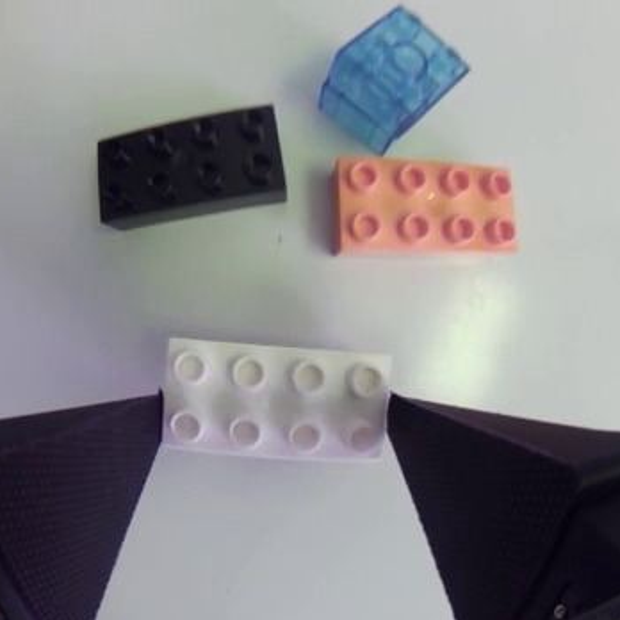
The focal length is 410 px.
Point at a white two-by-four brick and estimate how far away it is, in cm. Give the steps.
Position in the image: (278, 405)
Opposite edges: (164, 394), (386, 411)
Size in the image = √((386 − 164)² + (411 − 394)²) = 223 px
True size ≈ 6.3 cm
Distance = focal length × true size ÷ size in the image = 410 × 6.3 ÷ 223 = 11.6 cm
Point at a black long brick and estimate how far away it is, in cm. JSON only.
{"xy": [193, 166], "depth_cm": 12.2}
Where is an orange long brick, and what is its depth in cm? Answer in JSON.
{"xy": [423, 207], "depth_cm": 12.1}
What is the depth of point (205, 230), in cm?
14.2
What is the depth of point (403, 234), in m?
0.12
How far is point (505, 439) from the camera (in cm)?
6.0
